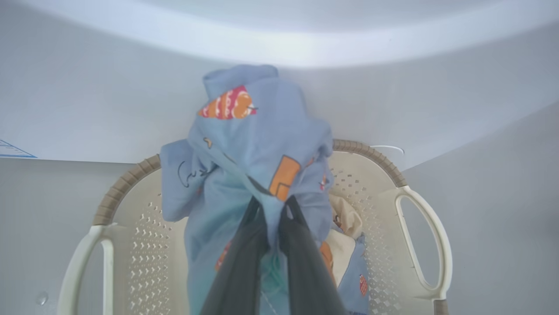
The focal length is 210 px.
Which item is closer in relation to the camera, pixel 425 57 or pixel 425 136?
pixel 425 57

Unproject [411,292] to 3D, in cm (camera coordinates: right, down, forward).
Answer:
(14.1, 13.3, 22.2)

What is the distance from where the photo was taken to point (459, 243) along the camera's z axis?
369 mm

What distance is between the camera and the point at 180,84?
0.155 meters

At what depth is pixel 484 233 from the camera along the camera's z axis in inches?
15.21

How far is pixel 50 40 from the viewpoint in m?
0.115

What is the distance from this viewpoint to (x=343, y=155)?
25.1cm

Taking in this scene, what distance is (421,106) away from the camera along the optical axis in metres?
0.196

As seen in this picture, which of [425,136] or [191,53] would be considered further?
[425,136]

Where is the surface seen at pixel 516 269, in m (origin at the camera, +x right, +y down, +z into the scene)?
(0.446, 0.192, 0.375)

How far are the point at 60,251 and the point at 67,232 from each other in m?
0.023

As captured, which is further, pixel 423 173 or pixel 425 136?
pixel 423 173

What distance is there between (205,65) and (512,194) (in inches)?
25.01

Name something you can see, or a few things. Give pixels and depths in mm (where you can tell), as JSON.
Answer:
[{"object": "basket", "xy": [126, 179], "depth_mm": 165}, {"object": "clothes", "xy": [257, 131]}]

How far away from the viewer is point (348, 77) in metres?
0.156

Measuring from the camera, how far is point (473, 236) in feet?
1.247

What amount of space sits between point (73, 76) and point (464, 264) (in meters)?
0.559
